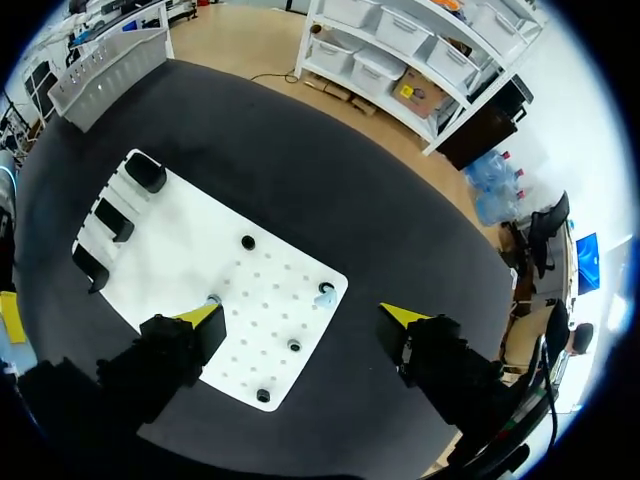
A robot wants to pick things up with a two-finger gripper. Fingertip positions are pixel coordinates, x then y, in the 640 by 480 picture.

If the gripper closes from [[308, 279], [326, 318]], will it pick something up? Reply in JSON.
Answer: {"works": true}

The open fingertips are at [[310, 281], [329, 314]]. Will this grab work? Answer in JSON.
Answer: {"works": true}

